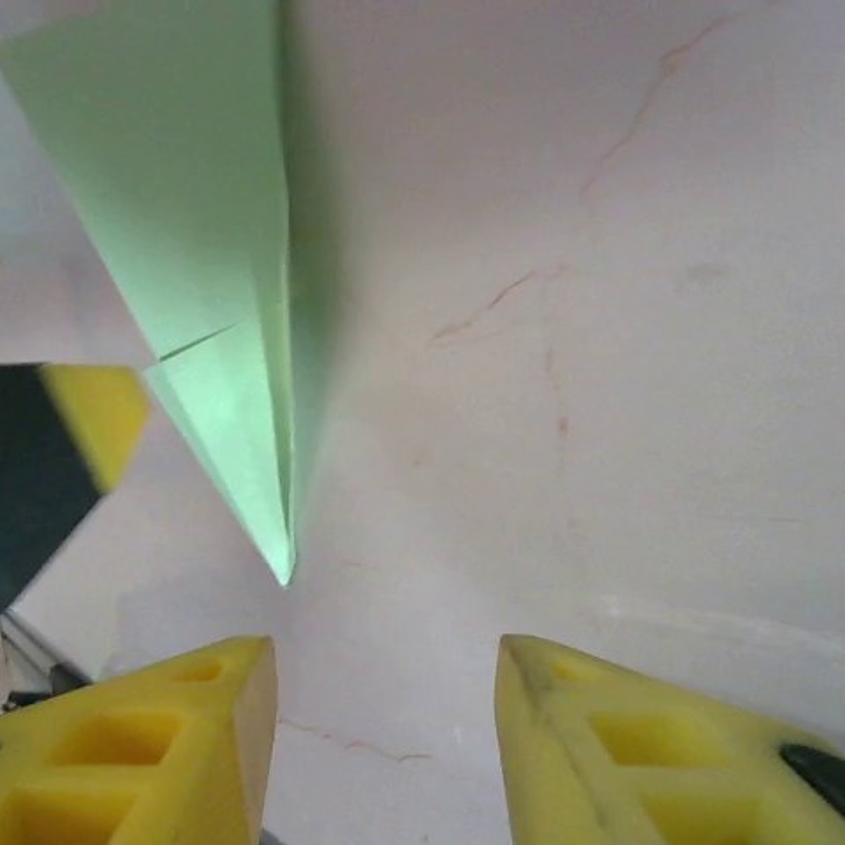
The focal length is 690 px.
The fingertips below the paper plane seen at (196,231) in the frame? Yes.
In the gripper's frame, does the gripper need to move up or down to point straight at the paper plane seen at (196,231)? Up.
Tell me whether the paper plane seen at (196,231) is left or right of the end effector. Left.
